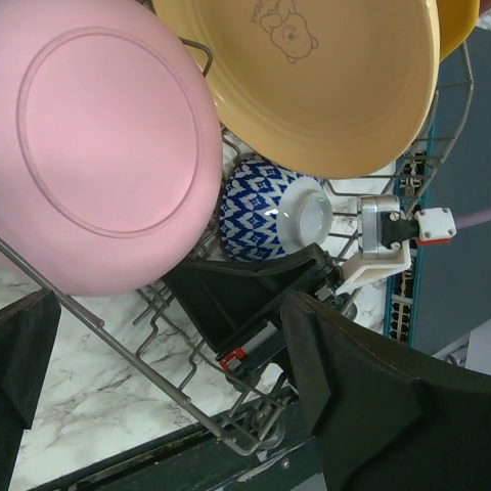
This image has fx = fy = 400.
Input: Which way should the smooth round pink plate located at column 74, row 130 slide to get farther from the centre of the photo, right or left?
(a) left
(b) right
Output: (a)
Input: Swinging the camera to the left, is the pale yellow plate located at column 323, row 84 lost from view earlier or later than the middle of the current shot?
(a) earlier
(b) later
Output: (a)
